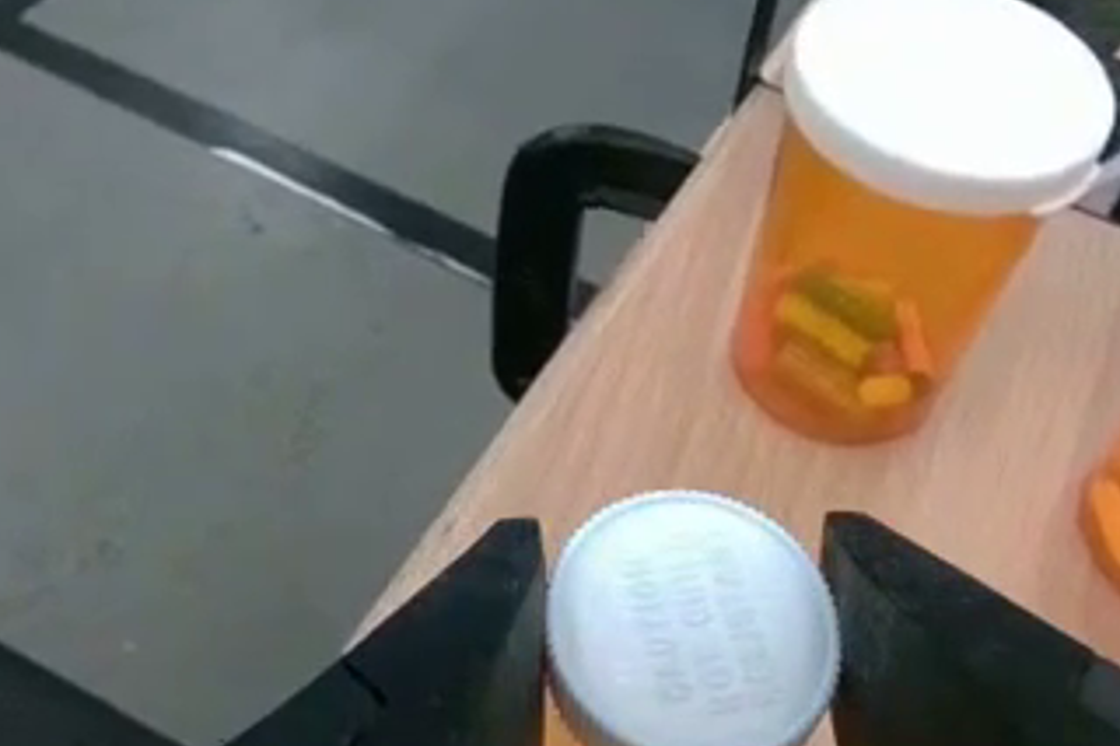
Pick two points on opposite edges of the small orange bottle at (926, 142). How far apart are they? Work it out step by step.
Actual span ≈ 7.3 cm
Opposite edges: (735, 370), (1038, 11)
Span in the image = √((1038 − 735)² + (370 − 11)²) = 470 px
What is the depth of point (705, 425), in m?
0.194
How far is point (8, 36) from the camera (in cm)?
178.7
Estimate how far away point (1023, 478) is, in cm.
19.2
